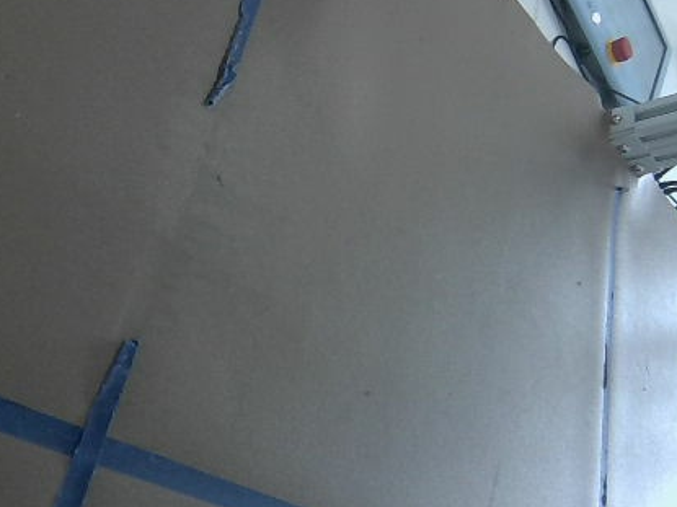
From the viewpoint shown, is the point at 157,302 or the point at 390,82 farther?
the point at 390,82

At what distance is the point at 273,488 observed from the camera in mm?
313

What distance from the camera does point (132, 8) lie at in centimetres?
29.6

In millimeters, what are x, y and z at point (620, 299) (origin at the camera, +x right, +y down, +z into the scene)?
(208, 33, 563)

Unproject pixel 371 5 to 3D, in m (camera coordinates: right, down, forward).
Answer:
(0.017, -0.133, 0.403)

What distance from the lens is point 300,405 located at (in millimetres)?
330

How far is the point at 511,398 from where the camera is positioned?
0.445 m

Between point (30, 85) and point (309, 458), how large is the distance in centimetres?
18.7

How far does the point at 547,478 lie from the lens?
1.504 feet

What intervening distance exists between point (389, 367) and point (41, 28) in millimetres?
217

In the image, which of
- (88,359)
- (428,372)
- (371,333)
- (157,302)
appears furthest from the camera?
(428,372)

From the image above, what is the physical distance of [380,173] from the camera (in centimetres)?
39.0

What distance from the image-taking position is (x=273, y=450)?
12.43 inches

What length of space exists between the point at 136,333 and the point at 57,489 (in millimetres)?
59

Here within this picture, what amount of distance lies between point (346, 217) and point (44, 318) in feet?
0.516

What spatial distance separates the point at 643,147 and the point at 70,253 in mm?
492

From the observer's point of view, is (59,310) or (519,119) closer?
(59,310)

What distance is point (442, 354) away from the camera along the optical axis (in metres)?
0.405

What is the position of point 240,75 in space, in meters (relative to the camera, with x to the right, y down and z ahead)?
(-0.043, -0.078, 0.331)

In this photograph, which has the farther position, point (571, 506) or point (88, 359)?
point (571, 506)

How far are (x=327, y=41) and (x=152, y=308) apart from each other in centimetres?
16.8

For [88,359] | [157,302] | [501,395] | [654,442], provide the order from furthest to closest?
[654,442]
[501,395]
[157,302]
[88,359]

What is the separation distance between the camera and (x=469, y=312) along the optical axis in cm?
42.7
